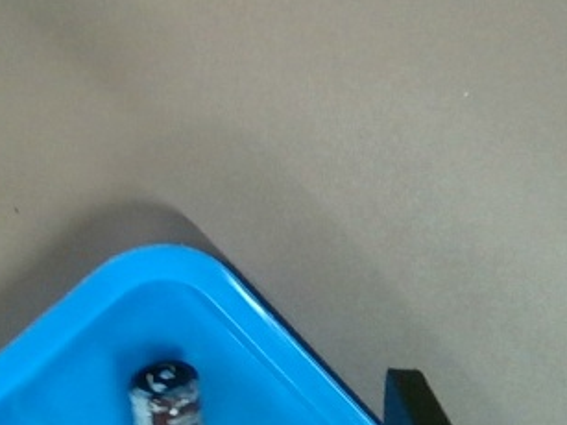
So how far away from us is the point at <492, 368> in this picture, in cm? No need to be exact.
From the viewpoint of this photo, the point at <492, 368> is 35 centimetres away.
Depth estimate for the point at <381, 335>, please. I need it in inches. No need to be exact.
From the viewpoint of this photo, the point at <381, 335> is 13 inches away.
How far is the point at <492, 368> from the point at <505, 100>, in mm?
The vector from the point at <492, 368> to the point at <505, 100> has a length of 125 millimetres.
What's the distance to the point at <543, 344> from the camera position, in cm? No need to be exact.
The point at <543, 344> has a depth from the camera of 35 centimetres.
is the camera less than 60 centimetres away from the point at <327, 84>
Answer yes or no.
Yes.
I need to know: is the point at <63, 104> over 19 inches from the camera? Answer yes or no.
No.
